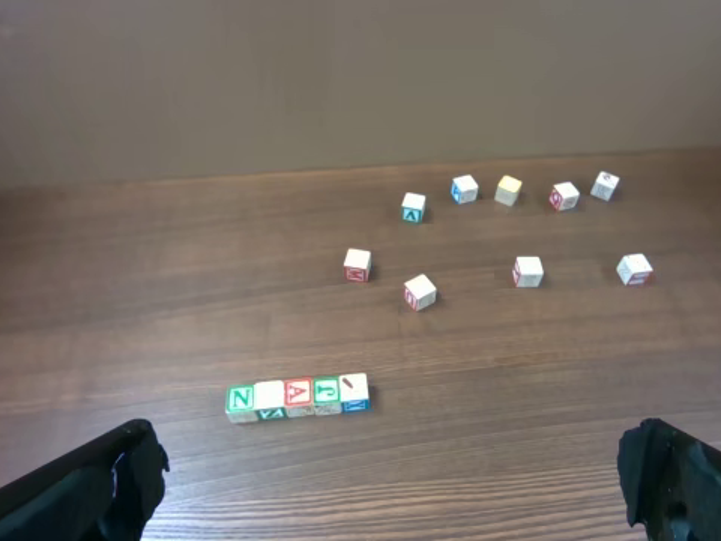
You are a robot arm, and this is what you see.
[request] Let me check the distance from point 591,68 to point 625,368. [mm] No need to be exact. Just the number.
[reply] 436
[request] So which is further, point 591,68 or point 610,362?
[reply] point 591,68
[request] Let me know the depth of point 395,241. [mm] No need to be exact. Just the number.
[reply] 696
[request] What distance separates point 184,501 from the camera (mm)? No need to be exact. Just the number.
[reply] 493
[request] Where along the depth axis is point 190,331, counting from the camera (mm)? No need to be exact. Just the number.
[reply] 617
